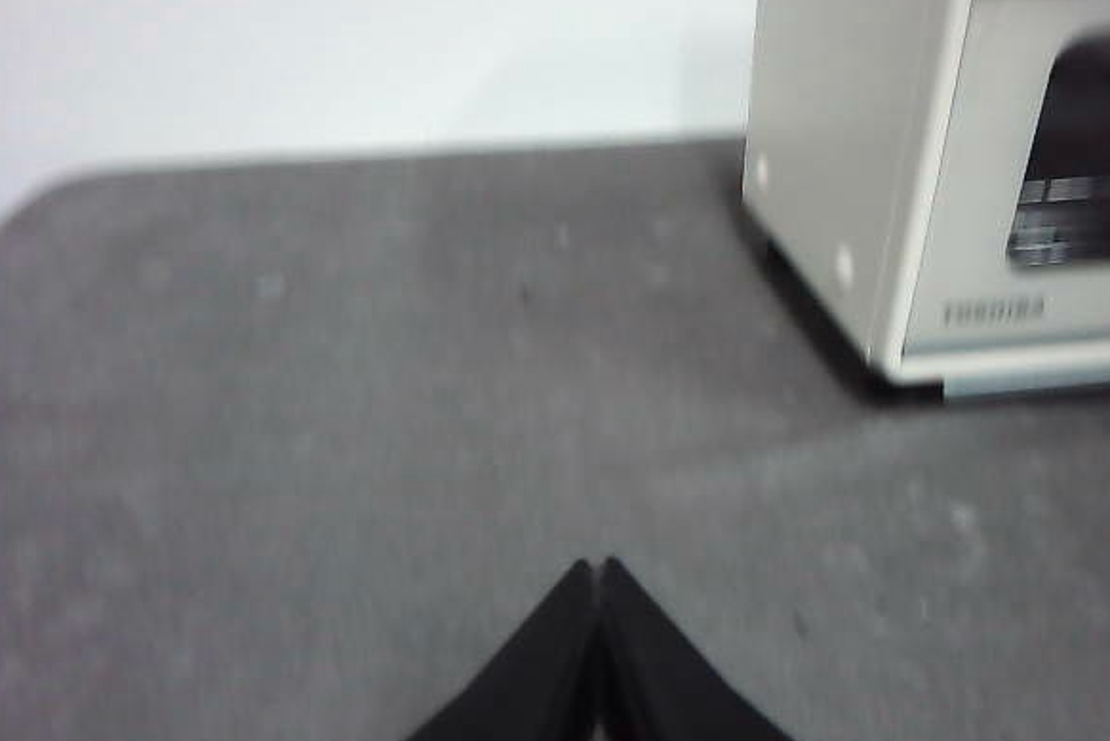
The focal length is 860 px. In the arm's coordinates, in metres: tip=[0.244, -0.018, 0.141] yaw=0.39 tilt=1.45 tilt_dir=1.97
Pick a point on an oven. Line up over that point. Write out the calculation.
Oven: pixel (966, 145)
Spot straight below the gripper: below the picture
Offset right in the picture ≈ 0.123 m
Offset up in the picture ≈ 0.201 m
Picture right, in the arm's axes = (cos(yaw), sin(yaw)) = (cos(0.39), sin(0.39)) = (0.925, 0.380)
Picture up, in the arm's axes = (-sin(yaw), cos(yaw)) = (-0.380, 0.925)
Move = offset right × picture right + offset up × picture up = 0.123 × (0.925, 0.380) + 0.201 × (-0.380, 0.925) = (0.037, 0.233) m
Goal = tip + move = (0.244, -0.018) + (0.037, 0.233) = (0.281, 0.215) m
Length of the move = √(0.037² + 0.233²) = 0.236 m
Lined up to begin with (within 0.02 m)? 0.236 ≥ 0.02, so no
